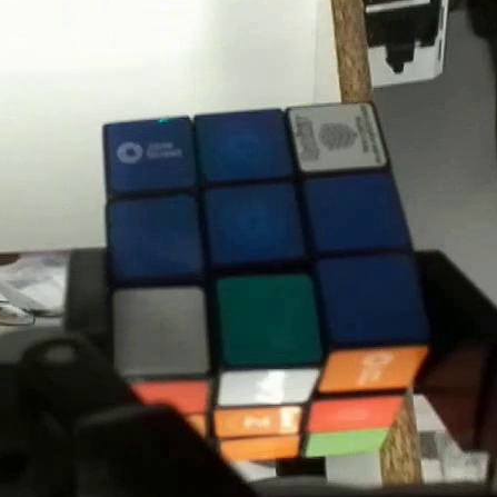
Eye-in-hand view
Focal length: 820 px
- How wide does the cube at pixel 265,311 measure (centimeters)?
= 5.9
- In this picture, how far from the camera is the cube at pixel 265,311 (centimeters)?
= 14.4
